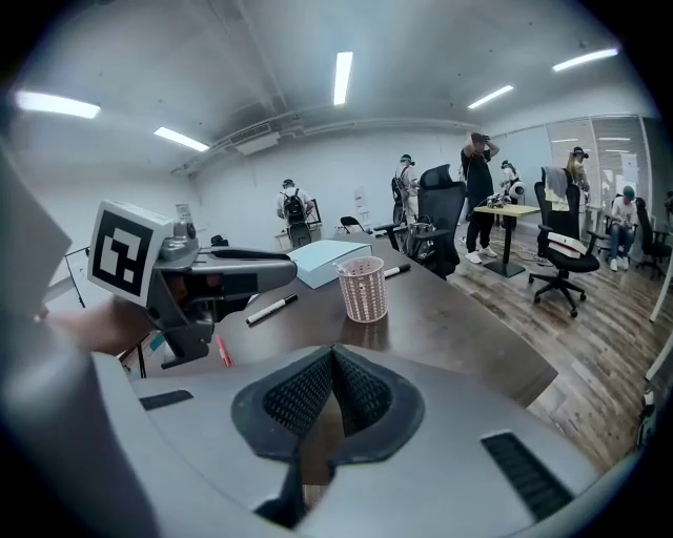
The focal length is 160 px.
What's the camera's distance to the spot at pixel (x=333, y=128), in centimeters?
294.8
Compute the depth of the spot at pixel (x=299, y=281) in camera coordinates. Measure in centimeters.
54.8
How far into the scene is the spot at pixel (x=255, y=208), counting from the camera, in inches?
143.7
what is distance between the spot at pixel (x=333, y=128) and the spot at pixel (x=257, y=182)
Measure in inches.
88.4
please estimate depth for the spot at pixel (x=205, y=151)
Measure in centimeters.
256.7
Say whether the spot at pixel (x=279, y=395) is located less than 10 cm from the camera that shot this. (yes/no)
Yes.
